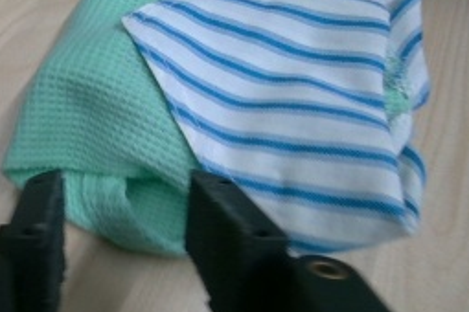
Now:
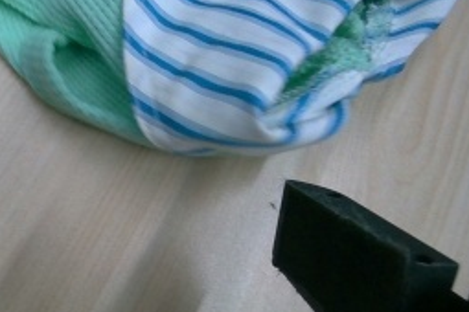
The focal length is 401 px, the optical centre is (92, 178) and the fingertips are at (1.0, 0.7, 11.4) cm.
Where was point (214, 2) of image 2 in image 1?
[262, 100]
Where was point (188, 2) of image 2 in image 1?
[238, 108]
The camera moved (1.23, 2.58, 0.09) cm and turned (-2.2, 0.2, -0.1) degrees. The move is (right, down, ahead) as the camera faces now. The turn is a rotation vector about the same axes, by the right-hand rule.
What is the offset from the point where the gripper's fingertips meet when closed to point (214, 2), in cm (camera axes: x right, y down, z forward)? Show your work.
Match in image 1: (262, 100)
Lens distortion: small
Corrected for the turn = (262, 100) rotated by (2.2, -0.2, 0.1) degrees = (262, 84)
Disparity in y = 84 − 2 = 82 px
Pixels from centre = 84 − 178 = -94 px
Depth = (focal length × move down − pixels from centre × move ahead) ÷ disparity = (401 × 2.58 − (-94) × 0.09) ÷ 82 = (1034.58 − (-8.46)) ÷ 82 = 1043.04 ÷ 82 = 12.7 cm
Right of the camera = (x − centre x) × depth ÷ focal length = (214 − 92) × 12.7 ÷ 401 = 3.9 cm
Down from the camera = (y − centre y) × depth ÷ focal length = (2 − 178) × 12.7 ÷ 401 = -5.6 cm
Offset = (right, down, depth) − fingertips = (3.9, -5.6, 12.7) − (1.0, 0.7, 11.4) = (2.9, -6.3, 1.3) cm
Would the fingertips close on that exact spot? no
